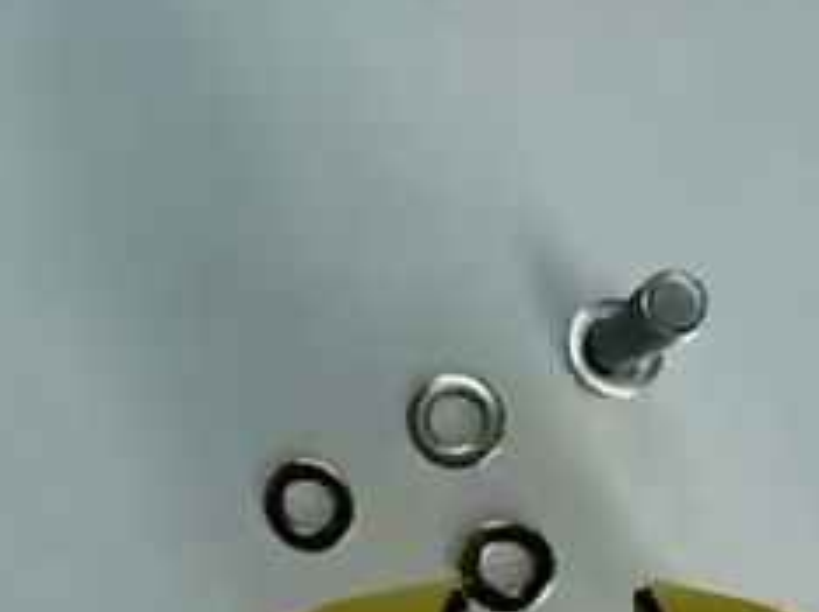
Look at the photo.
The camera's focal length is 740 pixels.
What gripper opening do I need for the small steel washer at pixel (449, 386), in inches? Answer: 0.8 inches
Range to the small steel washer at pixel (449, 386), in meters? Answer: 0.150 meters
